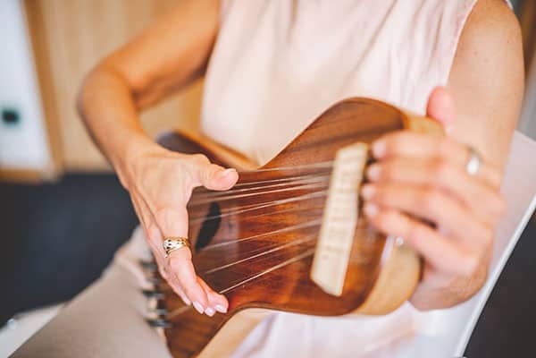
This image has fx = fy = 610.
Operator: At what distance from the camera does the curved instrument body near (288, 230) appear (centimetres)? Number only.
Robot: 61.3
